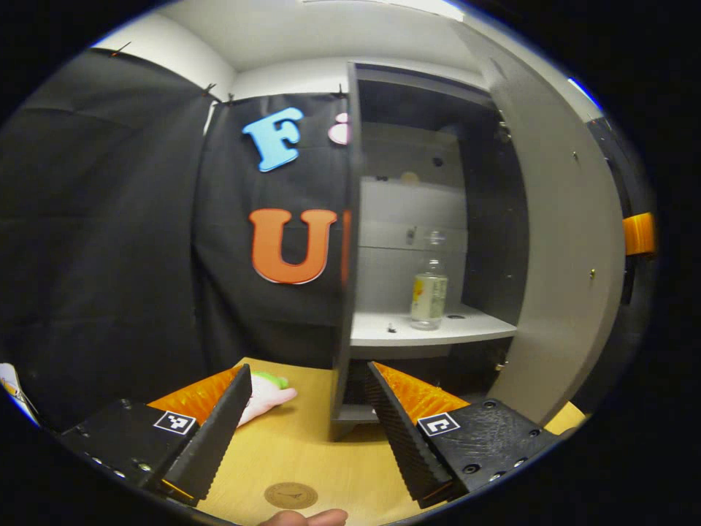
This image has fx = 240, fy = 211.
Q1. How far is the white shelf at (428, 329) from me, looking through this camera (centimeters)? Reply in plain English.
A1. Around 37.7 cm.

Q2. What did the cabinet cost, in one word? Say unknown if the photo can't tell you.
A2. Unknown

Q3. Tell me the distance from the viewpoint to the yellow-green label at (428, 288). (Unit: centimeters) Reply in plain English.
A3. The depth is 37.9 cm.

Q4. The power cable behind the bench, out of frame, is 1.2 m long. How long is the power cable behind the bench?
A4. The power cable is 1.2 m long.

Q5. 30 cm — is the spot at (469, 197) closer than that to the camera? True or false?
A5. False.

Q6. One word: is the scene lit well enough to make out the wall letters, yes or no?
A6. Yes

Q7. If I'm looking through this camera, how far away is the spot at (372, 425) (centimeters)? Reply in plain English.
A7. Roughly 46.0 cm.

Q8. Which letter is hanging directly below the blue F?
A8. The orange U

